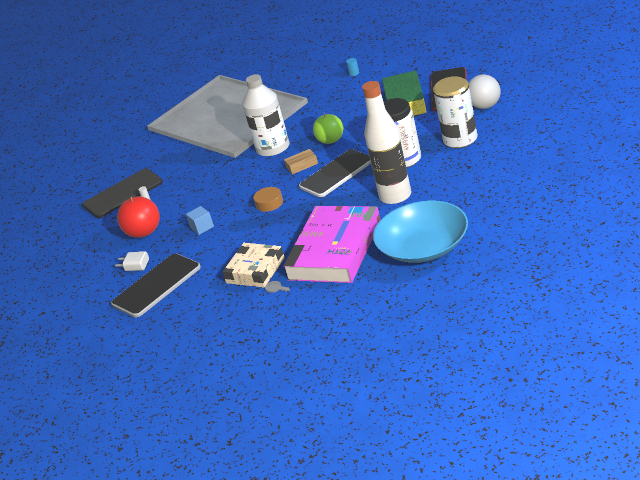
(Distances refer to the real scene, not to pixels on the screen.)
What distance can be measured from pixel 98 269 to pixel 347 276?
49.7cm

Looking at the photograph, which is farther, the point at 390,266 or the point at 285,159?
the point at 285,159

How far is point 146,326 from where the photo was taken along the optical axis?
7.149 ft

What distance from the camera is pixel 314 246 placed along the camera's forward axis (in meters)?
2.203

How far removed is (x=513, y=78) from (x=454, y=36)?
24.8cm

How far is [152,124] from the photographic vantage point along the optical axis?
2.732 m

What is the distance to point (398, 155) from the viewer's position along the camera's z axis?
2.261 m

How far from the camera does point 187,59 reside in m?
2.963

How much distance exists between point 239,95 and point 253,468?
1.117 metres

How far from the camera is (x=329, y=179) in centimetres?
240.6

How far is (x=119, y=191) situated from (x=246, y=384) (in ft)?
2.256

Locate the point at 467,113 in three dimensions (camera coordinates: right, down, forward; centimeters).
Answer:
(27.4, -23.5, 237.0)

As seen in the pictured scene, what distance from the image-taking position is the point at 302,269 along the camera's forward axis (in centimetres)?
217.1

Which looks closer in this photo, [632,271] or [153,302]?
[632,271]

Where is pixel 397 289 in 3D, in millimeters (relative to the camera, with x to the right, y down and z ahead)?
(128, 82, 2110)

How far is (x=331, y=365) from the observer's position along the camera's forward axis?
1.994 m

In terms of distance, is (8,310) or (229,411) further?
(8,310)
